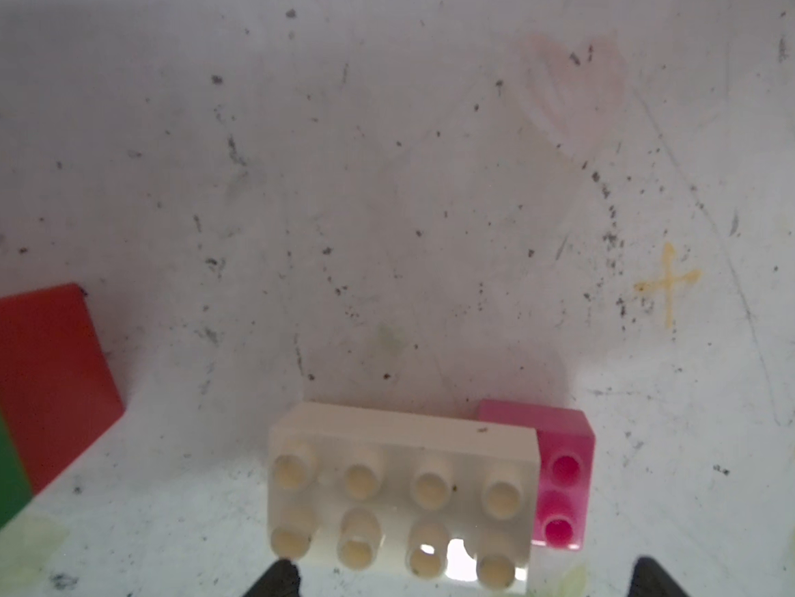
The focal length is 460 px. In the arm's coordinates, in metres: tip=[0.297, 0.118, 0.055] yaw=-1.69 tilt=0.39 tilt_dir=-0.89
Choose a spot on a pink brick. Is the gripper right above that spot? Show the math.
Pink brick: at (565, 433)
Going straight down, the gripper lands at: (453, 543)
Error right in the picture ~ 0.032 m
Error up in the picture ~ 0.017 m
Picture right, in the arm's axes = (cos(yaw), sin(yaw)) = (cos(-1.69), sin(-1.69)) = (-0.119, -0.993)
Picture up, in the arm's axes = (-sin(yaw), cos(yaw)) = (0.993, -0.119)
Move = error right * picture right + error up * picture up = 0.032 * (-0.119, -0.993) + 0.017 * (0.993, -0.119) = (0.013, -0.034) m
Goal = tip + move = (0.297, 0.118) + (0.013, -0.034) = (0.310, 0.084) m
Length of the move = sqrt(0.013**2 + (-0.034)**2) = 0.036 m
Lined up (within 0.02 m)? 0.036 >= 0.02, so no
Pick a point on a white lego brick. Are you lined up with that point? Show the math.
White lego brick: at (401, 494)
Going straight down, the gripper lands at: (453, 543)
Error right in the picture ~ -0.011 m
Error up in the picture ~ 0.011 m
Picture right, in the arm's axes = (cos(yaw), sin(yaw)) = (cos(-1.69), sin(-1.69)) = (-0.119, -0.993)
Picture up, in the arm's axes = (-sin(yaw), cos(yaw)) = (0.993, -0.119)
Move = error right * picture right + error up * picture up = -0.011 * (-0.119, -0.993) + 0.011 * (0.993, -0.119) = (0.012, 0.010) m
Goal = tip + move = (0.297, 0.118) + (0.012, 0.010) = (0.309, 0.128) m
Length of the move = sqrt(0.012**2 + 0.010**2) = 0.016 m
Lined up (within 0.02 m)? 0.016 < 0.02, so yes
